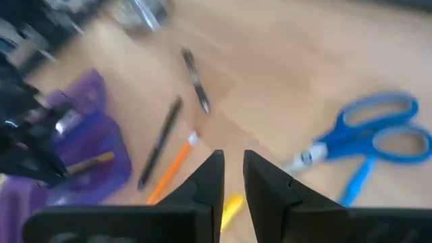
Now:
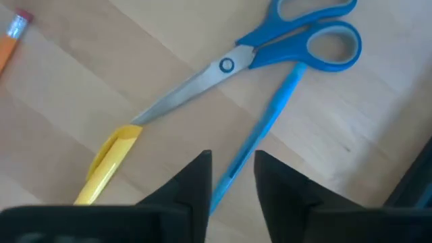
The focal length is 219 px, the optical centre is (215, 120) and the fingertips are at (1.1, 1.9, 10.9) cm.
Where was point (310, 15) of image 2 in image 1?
[374, 121]
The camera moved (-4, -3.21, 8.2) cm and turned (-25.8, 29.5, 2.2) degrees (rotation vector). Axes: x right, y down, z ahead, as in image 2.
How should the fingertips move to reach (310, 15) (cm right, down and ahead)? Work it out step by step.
In image 1: (374, 121)
Lens distortion: small
Corrected for the turn = (374, 121) rotated by (25.8, -29.5, -2.2) degrees = (244, 20)
Parallax in x = 244 - 310 = -66 px
Pixels from centre = 244 - 215 = 29 px
Depth = (focal length × move right - pixels from centre × move ahead) / parallax = (219 × (-4) - 29 × 8.2) / (-66) = (-876 - 237.8) / (-66) = -1113.8 / (-66) = 16.9 cm
Right of the camera = (x - centre x) × depth / focal length = (310 - 215) × 16.9 / 219 = 7.3 cm
Down from the camera = (y - centre y) × depth / focal length = (15 - 120) × 16.9 / 219 = -8.1 cm
From the fingertips = (right, down, depth) - fingertips = (7.3, -8.1, 16.9) - (1.1, 1.9, 10.9) = (6.2, -10.0, 6.0) cm
Would closing now pinch that exact spot? no
